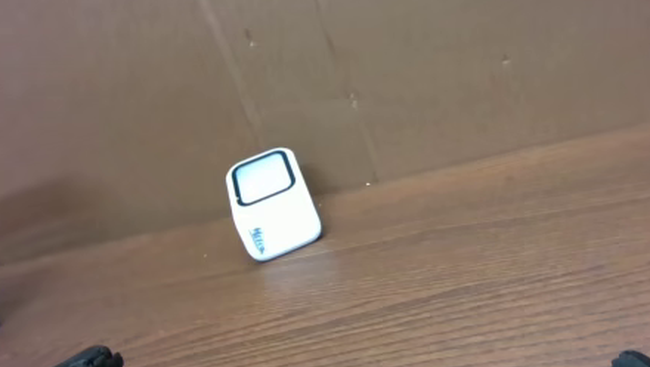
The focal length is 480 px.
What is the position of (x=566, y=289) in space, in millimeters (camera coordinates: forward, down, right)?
(341, 80, 183)

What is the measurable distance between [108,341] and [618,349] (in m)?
0.486

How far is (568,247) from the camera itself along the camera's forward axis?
38.2cm

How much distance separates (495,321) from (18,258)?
905 millimetres

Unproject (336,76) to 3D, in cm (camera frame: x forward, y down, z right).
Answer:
(60.9, -13.4, 1.6)

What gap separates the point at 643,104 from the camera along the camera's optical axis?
0.518 metres

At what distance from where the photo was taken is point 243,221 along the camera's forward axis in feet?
1.799

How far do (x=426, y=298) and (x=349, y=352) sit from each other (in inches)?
3.11

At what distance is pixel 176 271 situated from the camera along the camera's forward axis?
0.626m

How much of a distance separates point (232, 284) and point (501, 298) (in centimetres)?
30.2

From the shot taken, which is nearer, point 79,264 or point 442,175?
point 442,175

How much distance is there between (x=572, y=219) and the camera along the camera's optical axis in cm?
41.5

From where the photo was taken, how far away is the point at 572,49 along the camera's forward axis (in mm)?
516

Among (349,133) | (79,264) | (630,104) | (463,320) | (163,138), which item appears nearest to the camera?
(463,320)

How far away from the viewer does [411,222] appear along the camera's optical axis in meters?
0.519

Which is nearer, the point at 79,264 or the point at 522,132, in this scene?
the point at 522,132

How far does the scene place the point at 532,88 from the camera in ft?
1.790

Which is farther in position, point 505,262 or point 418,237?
point 418,237

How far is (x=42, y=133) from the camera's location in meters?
0.785

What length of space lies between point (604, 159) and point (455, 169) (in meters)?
0.175

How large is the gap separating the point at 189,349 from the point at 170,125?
1.172 feet

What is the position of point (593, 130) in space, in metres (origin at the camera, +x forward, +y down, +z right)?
(0.546, -0.064, 0.324)

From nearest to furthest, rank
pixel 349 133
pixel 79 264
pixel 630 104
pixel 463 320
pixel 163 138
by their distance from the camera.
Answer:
pixel 463 320, pixel 630 104, pixel 349 133, pixel 163 138, pixel 79 264
